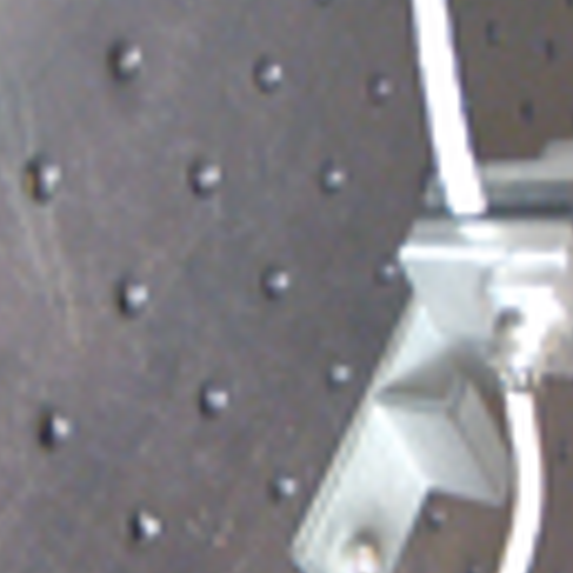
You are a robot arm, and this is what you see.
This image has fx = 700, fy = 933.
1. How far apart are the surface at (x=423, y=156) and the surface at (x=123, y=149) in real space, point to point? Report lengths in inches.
The surface at (x=423, y=156) and the surface at (x=123, y=149) are 3.4 inches apart.
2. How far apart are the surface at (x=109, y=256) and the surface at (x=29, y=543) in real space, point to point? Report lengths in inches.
The surface at (x=109, y=256) and the surface at (x=29, y=543) are 1.7 inches apart.
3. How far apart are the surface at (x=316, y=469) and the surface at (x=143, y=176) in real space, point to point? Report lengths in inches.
The surface at (x=316, y=469) and the surface at (x=143, y=176) are 2.6 inches apart.
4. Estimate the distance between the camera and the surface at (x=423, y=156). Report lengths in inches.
The scene depth at the surface at (x=423, y=156) is 7.2 inches.
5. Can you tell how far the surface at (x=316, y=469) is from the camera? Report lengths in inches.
The distance from the camera to the surface at (x=316, y=469) is 6.4 inches.
